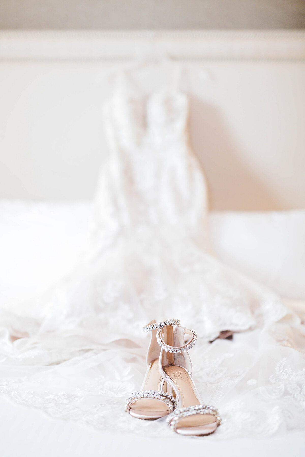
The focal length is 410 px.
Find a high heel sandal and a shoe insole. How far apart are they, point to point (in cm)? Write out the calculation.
High heel sandal: pixel (184, 383), depth ≈ 75.1 cm
Shoe insole: pixel (188, 400), depth ≈ 70.3 cm
Gap in the image plane ≈ 1.2 cm
Depth gap = 75.1 - 70.3 = 4.8 cm
Total distance = √(gap in the image plane² + depth gap²) = √(1.2² + 4.8²) = 4.9 cm
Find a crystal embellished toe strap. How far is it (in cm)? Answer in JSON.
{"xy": [191, 412], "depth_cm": 63.9}
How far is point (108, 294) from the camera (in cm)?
112.6
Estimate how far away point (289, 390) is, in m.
0.711
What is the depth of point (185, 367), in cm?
81.2
